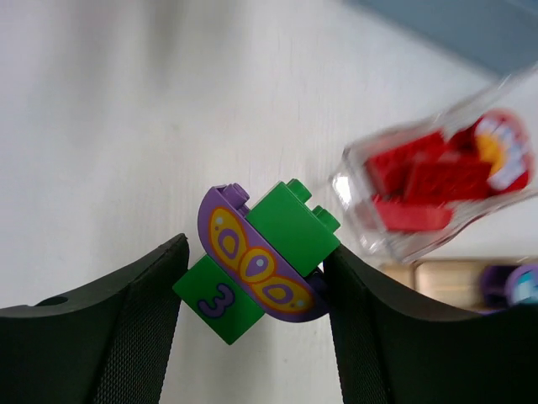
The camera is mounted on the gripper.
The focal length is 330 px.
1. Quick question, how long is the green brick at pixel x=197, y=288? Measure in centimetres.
3.1 cm, roughly.
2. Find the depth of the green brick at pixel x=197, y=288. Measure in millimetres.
Close to 122 mm.
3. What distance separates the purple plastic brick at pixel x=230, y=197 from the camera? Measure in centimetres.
Close to 12.2 cm.
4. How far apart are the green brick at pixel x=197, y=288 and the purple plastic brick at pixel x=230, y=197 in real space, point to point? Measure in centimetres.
I'd say 3.6 cm.
